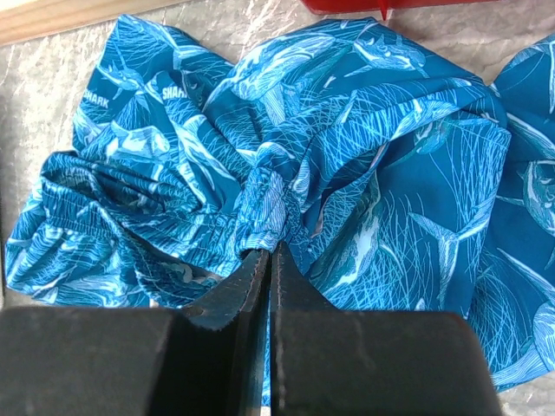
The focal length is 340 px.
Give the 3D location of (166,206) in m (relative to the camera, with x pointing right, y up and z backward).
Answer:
(-0.097, 0.000, -0.279)

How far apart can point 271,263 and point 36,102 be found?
41.9 centimetres

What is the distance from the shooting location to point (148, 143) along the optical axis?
0.923 feet

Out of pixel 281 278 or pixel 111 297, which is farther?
pixel 111 297

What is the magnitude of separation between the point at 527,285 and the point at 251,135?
0.20 metres

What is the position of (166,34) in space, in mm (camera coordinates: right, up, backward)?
(-94, 137, -269)

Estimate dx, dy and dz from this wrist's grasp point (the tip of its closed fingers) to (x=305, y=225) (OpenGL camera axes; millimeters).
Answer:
(16, 9, -22)

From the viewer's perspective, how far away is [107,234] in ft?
0.94

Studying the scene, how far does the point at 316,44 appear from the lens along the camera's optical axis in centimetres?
23.0

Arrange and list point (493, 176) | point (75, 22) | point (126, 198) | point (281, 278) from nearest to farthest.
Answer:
point (281, 278) → point (493, 176) → point (126, 198) → point (75, 22)

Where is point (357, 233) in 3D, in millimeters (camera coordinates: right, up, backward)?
(45, -17, -208)

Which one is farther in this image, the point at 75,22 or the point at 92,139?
the point at 75,22

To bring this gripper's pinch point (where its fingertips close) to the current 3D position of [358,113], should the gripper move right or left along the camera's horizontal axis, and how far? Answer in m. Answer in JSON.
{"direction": "right", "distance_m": 0.043}

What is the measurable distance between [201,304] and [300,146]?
110mm

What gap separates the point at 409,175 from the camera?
19.9 cm

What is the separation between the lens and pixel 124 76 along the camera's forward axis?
0.29 metres

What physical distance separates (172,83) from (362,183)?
0.554 feet

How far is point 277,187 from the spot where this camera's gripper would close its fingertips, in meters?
0.03

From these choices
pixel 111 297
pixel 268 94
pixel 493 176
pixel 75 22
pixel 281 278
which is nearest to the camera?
pixel 281 278

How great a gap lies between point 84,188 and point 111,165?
29 mm

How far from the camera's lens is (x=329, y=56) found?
0.22 metres

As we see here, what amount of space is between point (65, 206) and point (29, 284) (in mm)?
97

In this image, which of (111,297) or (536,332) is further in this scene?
(111,297)

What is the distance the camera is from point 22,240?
1.007ft

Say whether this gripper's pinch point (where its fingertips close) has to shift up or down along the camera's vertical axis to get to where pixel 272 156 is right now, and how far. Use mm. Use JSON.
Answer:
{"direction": "up", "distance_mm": 42}

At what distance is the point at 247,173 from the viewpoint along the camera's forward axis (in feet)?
0.77

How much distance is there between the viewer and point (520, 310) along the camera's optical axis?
0.20 m
